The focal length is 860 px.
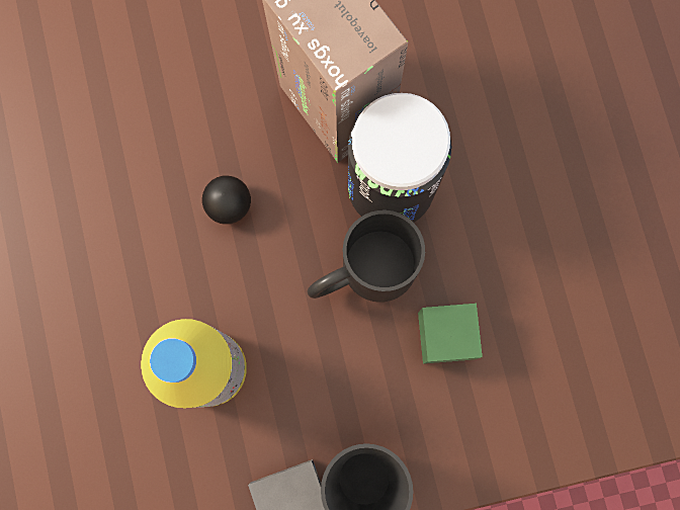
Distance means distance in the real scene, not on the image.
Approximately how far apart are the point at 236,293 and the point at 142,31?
0.264m

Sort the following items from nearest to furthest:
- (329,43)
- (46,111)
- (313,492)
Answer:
1. (329,43)
2. (313,492)
3. (46,111)

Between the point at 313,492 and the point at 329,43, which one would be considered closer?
the point at 329,43

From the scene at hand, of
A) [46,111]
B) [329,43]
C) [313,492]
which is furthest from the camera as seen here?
[46,111]

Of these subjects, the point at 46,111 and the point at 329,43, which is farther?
the point at 46,111

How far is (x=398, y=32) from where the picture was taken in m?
0.609

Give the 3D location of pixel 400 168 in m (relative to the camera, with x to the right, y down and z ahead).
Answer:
(0.044, -0.063, 0.630)

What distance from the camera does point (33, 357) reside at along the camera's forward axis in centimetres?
75.6

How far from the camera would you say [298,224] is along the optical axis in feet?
2.541

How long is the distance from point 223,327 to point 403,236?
6.97 inches

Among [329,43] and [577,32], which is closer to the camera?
[329,43]

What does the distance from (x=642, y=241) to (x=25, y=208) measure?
1.812 ft

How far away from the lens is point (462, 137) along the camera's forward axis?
787mm

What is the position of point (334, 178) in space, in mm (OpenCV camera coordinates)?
(-5, -69, 781)

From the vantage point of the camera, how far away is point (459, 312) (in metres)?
0.716

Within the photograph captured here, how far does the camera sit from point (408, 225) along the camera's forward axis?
0.702 metres

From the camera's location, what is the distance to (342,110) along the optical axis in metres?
0.651

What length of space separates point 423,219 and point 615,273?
0.174m

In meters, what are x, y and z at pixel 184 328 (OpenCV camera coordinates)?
(-0.114, 0.054, 0.631)

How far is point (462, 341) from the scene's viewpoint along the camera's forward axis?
0.712 metres

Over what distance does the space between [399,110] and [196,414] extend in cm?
31.6

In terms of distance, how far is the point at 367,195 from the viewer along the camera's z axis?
0.678 metres

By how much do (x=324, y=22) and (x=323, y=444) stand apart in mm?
353
